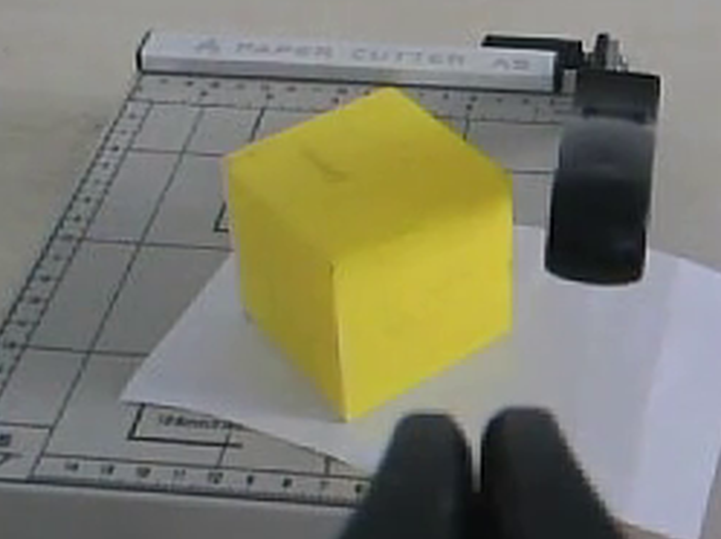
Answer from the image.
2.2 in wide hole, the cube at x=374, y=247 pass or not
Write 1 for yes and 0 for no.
0
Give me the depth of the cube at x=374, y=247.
about 15.4 in
